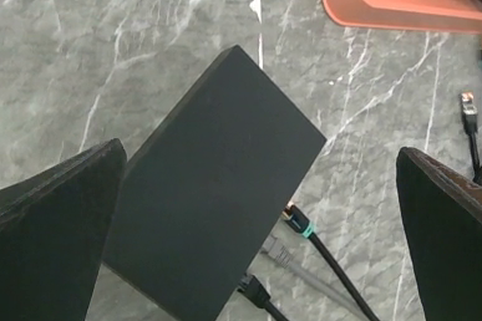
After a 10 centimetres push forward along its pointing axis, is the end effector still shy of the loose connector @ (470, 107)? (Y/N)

Y

